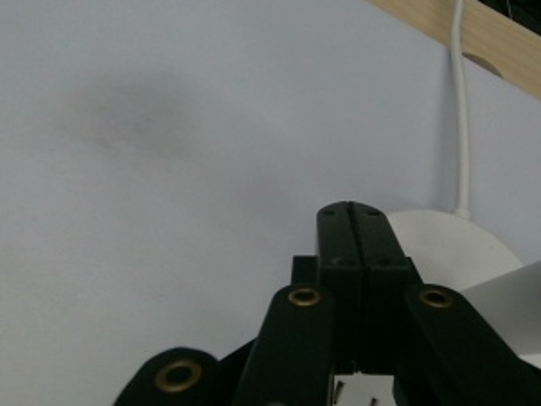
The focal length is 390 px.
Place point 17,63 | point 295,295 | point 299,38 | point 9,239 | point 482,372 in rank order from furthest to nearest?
point 299,38, point 17,63, point 9,239, point 295,295, point 482,372

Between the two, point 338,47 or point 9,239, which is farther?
point 338,47

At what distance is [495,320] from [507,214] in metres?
0.122

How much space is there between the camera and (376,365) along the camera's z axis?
0.251 ft

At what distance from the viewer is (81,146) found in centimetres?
19.3

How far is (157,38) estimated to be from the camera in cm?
22.4

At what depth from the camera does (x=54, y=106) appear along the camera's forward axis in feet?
0.656

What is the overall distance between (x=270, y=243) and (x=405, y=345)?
115mm

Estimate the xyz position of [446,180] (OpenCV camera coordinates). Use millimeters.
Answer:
(95, -12, 203)

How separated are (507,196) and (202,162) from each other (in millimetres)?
164

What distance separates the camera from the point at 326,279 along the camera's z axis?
0.076 metres

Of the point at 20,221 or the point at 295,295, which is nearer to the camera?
the point at 295,295

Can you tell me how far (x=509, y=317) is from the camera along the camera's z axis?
0.319ft

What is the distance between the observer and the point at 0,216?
176mm

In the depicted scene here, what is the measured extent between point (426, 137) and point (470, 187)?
37 millimetres

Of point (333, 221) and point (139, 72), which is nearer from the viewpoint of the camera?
point (333, 221)

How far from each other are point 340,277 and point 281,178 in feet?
0.401

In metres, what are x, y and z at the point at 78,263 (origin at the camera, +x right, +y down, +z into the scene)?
(-0.079, 0.025, 0.170)

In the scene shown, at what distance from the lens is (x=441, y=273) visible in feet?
0.491

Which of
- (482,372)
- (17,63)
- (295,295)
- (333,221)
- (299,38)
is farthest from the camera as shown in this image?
(299,38)

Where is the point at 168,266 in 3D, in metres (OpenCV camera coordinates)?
(-0.043, 0.027, 0.172)

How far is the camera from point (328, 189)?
194 millimetres

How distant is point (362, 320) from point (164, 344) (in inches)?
4.25
